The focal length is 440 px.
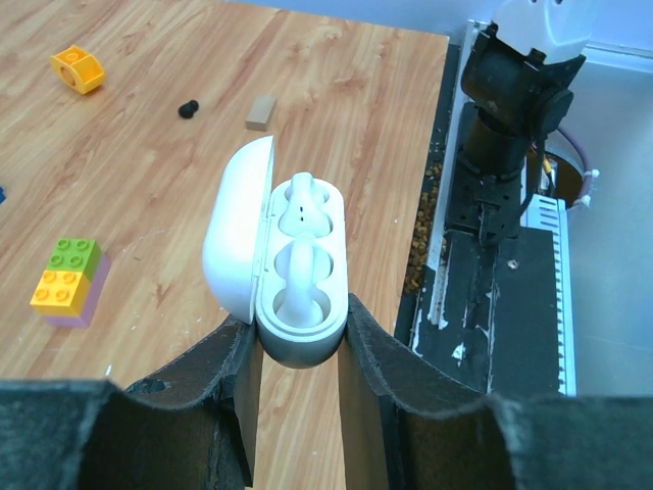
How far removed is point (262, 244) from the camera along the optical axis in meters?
0.114

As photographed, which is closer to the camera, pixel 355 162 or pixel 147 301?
pixel 147 301

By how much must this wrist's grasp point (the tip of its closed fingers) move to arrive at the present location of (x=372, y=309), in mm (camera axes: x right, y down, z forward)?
(47, 37, 232)

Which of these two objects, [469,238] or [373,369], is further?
[469,238]

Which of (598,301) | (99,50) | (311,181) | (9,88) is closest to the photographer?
(311,181)

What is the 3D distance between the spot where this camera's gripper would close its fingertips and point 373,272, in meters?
0.261

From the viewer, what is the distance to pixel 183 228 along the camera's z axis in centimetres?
42.2

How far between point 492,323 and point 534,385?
5.7cm

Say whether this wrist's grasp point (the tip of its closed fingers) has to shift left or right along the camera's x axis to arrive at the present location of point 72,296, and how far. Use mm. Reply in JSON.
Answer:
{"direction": "left", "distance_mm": 189}

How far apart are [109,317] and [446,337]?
0.284 meters

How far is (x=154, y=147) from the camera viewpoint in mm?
485

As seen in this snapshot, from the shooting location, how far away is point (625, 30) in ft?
2.058

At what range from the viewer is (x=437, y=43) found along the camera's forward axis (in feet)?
2.095

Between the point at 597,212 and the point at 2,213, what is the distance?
600 mm

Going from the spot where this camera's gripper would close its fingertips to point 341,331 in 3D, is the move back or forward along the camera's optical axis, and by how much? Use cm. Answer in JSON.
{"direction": "back", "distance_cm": 3.7}

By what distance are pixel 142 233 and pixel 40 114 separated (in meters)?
0.237

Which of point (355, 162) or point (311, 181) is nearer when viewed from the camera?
point (311, 181)

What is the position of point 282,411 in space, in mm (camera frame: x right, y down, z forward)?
(-34, 125, 328)

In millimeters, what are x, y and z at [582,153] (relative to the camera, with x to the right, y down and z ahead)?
(281, -101, 497)

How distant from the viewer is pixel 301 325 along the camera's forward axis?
109 millimetres

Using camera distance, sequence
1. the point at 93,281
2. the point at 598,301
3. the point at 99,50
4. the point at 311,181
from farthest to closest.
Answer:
the point at 99,50 → the point at 598,301 → the point at 93,281 → the point at 311,181

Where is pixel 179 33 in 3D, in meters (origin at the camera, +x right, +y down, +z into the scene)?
(-0.212, -0.304, 0.622)

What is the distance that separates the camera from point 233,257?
0.101 meters

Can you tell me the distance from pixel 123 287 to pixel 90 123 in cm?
23.9

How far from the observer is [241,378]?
8.3 centimetres

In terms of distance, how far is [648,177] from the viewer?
49.6 cm

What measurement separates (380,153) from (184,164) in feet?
0.708
